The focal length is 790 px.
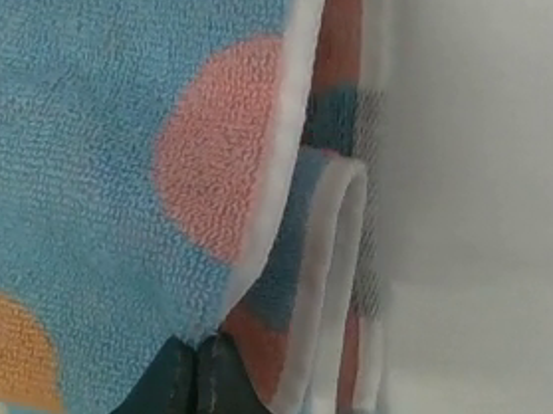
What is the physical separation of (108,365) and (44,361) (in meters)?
0.015

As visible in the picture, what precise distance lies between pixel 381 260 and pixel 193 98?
0.075 m

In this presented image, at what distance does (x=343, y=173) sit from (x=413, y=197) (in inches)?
1.68

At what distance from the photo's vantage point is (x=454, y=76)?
17.7 centimetres

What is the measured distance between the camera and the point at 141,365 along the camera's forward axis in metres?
0.145

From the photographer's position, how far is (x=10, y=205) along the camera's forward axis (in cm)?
15.4

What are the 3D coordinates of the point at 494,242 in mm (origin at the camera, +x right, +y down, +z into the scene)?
(51, 9, 185)

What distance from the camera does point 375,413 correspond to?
0.204m

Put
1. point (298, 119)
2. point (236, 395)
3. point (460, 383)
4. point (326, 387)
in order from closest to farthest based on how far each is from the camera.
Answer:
1. point (236, 395)
2. point (298, 119)
3. point (326, 387)
4. point (460, 383)

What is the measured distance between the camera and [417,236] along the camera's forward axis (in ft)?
0.627

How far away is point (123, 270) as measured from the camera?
0.145 metres

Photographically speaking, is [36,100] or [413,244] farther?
[413,244]

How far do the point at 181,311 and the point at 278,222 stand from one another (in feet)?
0.079

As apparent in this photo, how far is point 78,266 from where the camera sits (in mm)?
149

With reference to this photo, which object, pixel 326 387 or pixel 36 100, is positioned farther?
pixel 326 387

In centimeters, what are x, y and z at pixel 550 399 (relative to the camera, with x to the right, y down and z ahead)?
(6.6, 4.7, 19.1)

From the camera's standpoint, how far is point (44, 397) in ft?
0.499

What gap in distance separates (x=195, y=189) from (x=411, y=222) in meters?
0.069

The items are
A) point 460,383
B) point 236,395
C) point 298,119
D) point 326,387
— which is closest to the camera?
point 236,395

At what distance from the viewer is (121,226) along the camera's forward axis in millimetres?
145

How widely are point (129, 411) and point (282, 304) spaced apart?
0.054 meters

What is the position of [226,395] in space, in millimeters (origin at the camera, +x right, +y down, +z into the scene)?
(-7, 26, 105)

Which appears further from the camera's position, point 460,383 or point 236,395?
point 460,383
